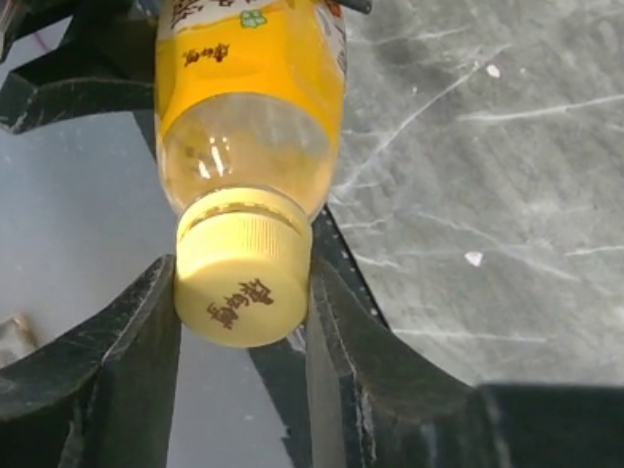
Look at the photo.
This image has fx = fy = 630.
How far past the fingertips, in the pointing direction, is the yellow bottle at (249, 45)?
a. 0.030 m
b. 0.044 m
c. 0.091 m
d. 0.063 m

d.

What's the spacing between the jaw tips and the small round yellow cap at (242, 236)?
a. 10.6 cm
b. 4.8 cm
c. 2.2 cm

c.

